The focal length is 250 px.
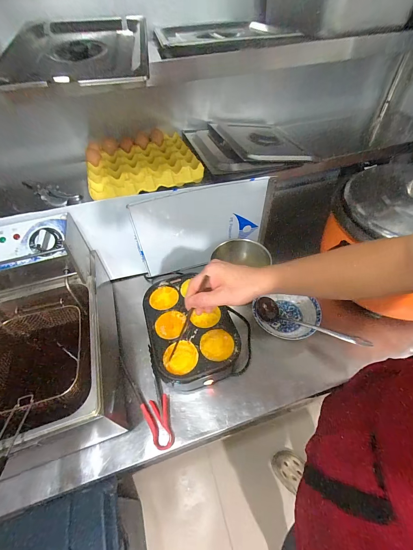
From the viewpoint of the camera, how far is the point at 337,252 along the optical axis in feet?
1.316

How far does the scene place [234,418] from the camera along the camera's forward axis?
543 millimetres

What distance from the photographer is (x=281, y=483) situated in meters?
1.035

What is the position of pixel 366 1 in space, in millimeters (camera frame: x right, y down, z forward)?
(319, -547, 491)

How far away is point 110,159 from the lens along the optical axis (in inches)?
29.41

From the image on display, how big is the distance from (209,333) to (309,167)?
0.555m

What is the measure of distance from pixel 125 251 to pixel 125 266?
0.223 ft

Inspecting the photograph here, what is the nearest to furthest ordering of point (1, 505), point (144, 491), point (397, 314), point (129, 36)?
point (1, 505), point (129, 36), point (397, 314), point (144, 491)

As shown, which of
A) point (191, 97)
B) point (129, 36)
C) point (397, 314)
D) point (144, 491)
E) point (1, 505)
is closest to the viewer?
point (1, 505)

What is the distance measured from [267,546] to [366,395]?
982mm

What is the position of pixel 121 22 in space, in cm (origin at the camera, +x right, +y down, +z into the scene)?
(-18.6, -55.1, 53.6)

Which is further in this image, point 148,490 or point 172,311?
point 148,490

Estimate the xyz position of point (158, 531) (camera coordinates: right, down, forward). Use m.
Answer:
(-0.195, 1.041, 0.998)

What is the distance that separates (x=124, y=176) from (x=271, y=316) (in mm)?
541

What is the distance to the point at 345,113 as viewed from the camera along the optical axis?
1015mm

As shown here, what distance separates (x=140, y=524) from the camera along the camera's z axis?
1.002 meters

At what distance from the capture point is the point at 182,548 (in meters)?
0.968

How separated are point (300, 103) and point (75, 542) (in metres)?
1.565

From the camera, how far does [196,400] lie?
0.571 m

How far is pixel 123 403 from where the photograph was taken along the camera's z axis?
0.559 m

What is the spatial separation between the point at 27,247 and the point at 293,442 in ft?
4.426

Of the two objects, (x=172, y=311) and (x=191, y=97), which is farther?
(x=191, y=97)

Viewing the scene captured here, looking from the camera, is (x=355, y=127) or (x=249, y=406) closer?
(x=249, y=406)
